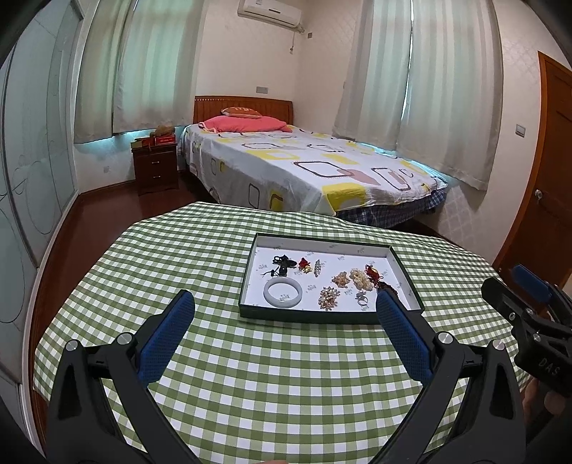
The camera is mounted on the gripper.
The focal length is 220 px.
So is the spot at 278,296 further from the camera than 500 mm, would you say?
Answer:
no
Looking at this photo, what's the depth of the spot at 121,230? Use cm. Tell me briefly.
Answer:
In this image, the depth of the spot at 121,230 is roughly 130.8 cm.
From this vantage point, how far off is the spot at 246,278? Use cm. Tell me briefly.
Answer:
From the viewpoint of this photo, the spot at 246,278 is 37.3 cm away.
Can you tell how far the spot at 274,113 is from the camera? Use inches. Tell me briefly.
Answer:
Looking through the camera, the spot at 274,113 is about 103.5 in away.
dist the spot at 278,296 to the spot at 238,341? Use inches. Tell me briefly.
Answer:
The distance from the spot at 278,296 to the spot at 238,341 is 4.5 in.
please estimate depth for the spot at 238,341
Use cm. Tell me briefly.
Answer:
From where the picture was taken, the spot at 238,341 is about 29.5 cm away.
